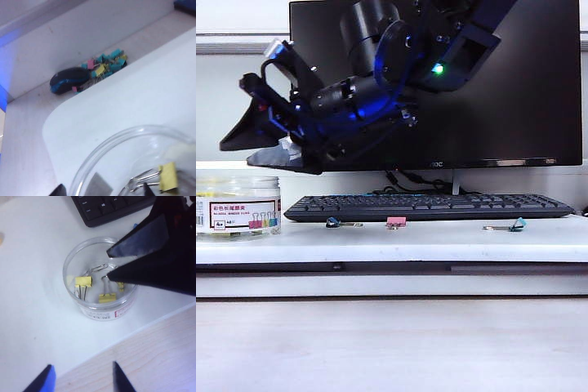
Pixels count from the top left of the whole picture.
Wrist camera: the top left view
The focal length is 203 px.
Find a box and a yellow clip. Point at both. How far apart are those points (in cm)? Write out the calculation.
Box: pixel (108, 143), depth ≈ 16.4 cm
Yellow clip: pixel (168, 177), depth ≈ 18.1 cm
Offset across the image ≈ 6.2 cm
Depth offset = 18.1 − 16.4 = 1.7 cm
Distance = √(offset across the image² + depth offset²) = √(6.2² + 1.7²) = 6.4 cm
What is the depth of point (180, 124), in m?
0.23
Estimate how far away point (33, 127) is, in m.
0.43
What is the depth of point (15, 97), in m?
0.54
